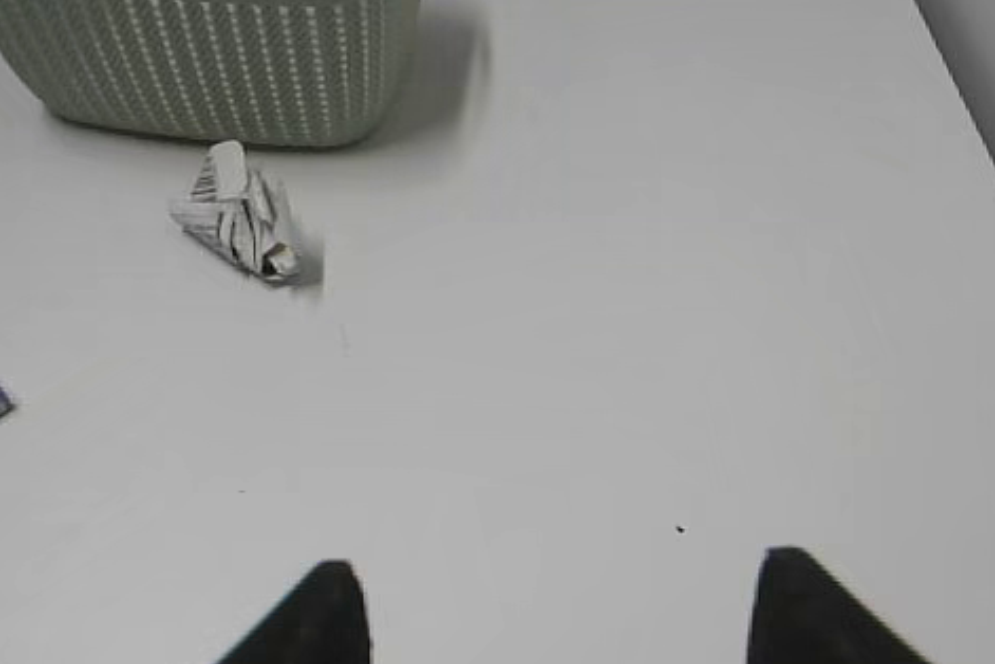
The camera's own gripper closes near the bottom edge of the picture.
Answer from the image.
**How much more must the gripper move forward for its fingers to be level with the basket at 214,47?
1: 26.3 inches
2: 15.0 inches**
2

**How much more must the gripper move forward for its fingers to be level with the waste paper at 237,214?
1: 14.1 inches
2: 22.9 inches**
1

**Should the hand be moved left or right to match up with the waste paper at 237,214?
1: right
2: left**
2

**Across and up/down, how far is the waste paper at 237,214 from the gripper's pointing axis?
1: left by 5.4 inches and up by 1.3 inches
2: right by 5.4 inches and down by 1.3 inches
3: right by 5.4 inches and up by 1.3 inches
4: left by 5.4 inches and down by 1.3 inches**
4

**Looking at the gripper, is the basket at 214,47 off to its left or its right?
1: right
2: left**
2

